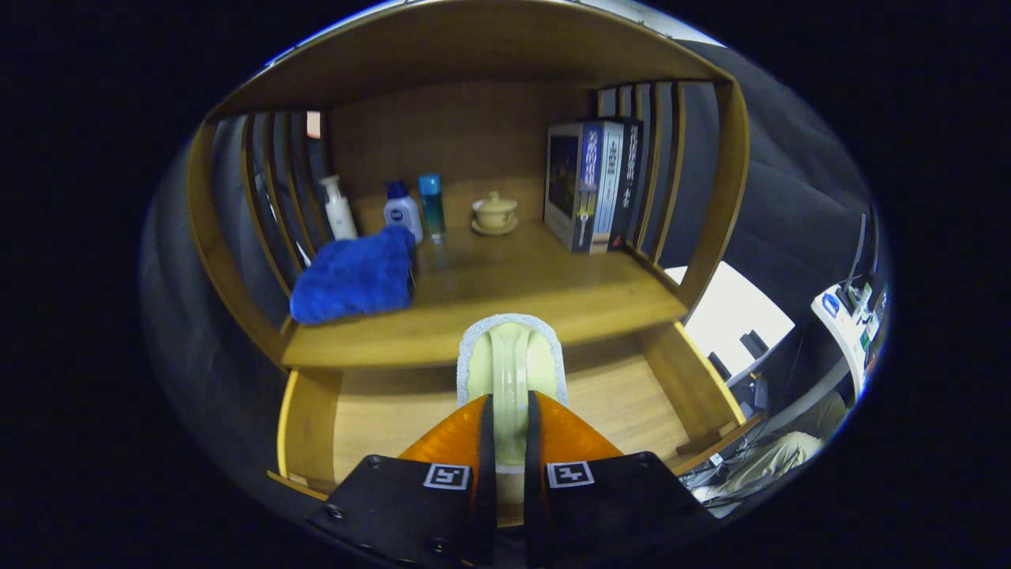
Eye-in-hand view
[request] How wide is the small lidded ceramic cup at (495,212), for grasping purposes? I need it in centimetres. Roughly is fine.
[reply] 8 cm
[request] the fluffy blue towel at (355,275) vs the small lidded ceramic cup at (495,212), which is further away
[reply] The small lidded ceramic cup
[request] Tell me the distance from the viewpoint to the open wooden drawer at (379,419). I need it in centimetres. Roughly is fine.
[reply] 26 cm
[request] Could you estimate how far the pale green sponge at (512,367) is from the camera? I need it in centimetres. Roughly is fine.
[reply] 14 cm
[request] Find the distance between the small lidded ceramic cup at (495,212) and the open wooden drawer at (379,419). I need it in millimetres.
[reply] 417 mm
